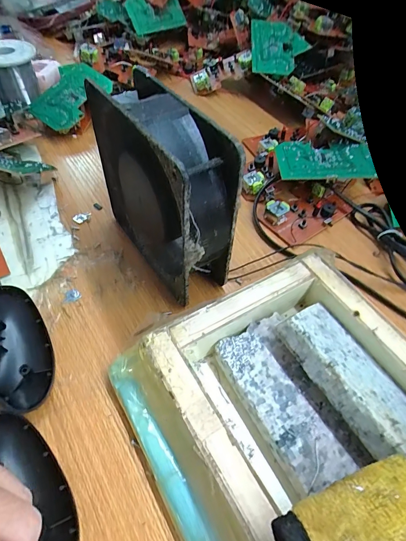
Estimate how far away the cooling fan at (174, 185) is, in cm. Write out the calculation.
Opposite edges: (133, 73), (187, 295)
Physical span: about 16.1 cm
Span in pixels = sqrt((187 - 133)^2 + (295 - 73)^2) = 228 px
Focal length: about 330 px
Depth = focal length * physical span / span in pixels = 330 * 16.1 / 228 = 23.3 cm
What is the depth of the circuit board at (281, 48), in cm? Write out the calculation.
Opposite edges: (251, 47), (311, 47)
Physical span: about 7.9 cm
Span in pixels = 311 - 251 = 60 px
Depth = focal length * physical span / span in pixels = 330 * 7.9 / 60 = 43.5 cm
